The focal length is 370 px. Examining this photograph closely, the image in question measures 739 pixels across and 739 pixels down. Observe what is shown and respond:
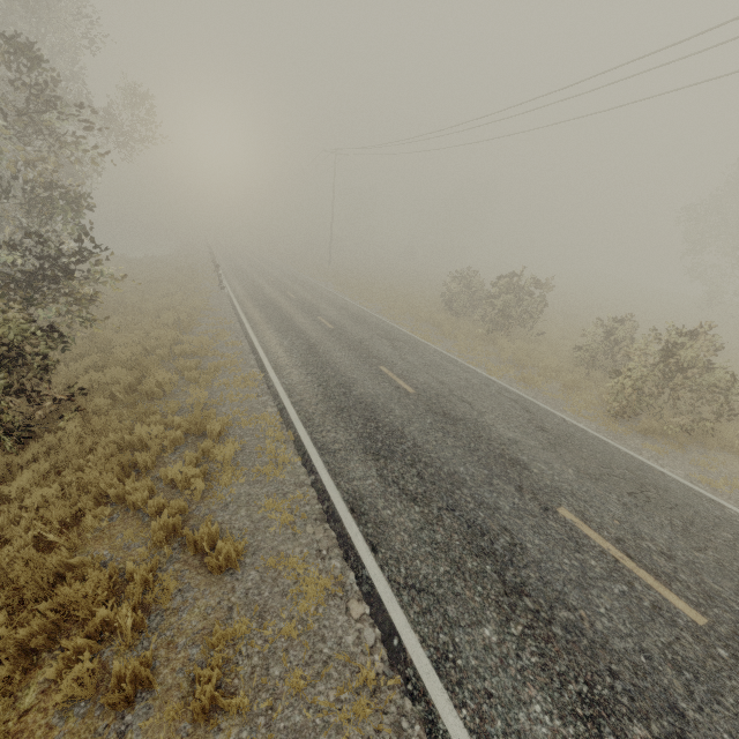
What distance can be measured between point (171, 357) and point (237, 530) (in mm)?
8858

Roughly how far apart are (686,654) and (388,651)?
11.6 feet

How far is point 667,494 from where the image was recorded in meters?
7.39

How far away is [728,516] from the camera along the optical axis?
695 cm

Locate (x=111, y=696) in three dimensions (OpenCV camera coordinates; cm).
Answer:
(-250, 318, 358)

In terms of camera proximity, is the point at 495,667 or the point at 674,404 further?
the point at 674,404

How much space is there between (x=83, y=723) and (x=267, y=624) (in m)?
1.83

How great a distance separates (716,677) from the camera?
4.18 meters

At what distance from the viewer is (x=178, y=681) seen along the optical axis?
3.97m

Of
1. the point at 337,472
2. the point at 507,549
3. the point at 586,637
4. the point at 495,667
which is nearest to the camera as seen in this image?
the point at 495,667

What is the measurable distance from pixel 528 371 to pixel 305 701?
13.2 meters

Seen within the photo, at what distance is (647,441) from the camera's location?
9.88 m

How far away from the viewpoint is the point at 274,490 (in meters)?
6.93

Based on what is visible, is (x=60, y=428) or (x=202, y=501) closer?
(x=202, y=501)

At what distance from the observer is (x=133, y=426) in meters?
8.70

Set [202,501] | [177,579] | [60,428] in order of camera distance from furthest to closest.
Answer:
[60,428], [202,501], [177,579]

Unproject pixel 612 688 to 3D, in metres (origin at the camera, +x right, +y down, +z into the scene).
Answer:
(2.64, 3.47, 4.01)

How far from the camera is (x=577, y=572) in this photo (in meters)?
5.38

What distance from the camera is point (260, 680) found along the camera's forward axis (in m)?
4.04

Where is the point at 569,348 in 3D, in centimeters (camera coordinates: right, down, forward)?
(944, -101, 1741)

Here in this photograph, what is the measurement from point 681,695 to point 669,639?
0.68m

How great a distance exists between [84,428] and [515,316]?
1650 cm
